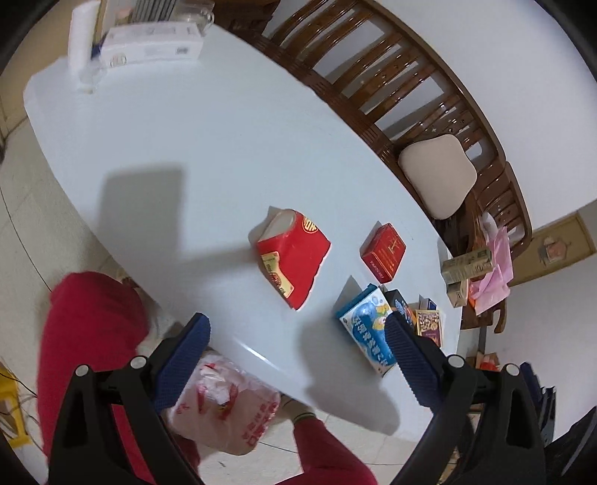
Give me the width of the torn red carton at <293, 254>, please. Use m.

0.087 metres

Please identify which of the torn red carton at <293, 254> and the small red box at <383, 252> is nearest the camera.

the torn red carton

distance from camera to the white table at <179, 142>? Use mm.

226 millimetres

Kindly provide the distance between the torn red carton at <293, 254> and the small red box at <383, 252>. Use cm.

15.7 centimetres

